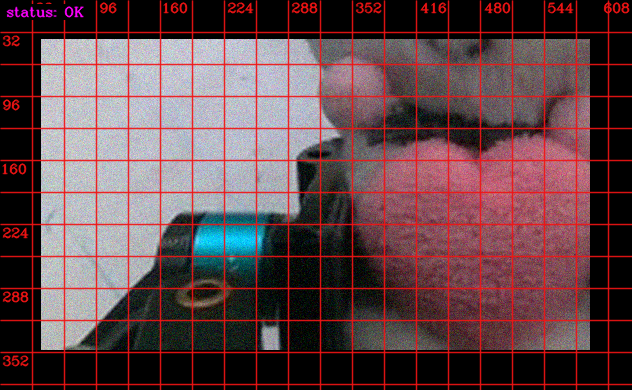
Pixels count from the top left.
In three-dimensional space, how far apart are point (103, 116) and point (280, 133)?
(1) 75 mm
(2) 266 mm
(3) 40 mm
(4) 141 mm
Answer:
(1) 75 mm
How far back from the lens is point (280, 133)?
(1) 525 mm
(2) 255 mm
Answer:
(2) 255 mm
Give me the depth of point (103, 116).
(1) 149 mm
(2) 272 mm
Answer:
(2) 272 mm
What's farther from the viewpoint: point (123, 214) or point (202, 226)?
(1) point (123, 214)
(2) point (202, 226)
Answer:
(1) point (123, 214)
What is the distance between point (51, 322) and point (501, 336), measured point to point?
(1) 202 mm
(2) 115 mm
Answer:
(1) 202 mm
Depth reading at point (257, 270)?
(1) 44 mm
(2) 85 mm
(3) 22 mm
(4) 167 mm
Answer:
(2) 85 mm
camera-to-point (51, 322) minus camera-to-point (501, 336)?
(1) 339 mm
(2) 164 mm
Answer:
(2) 164 mm
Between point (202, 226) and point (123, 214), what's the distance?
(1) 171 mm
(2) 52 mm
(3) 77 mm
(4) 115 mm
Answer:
(1) 171 mm
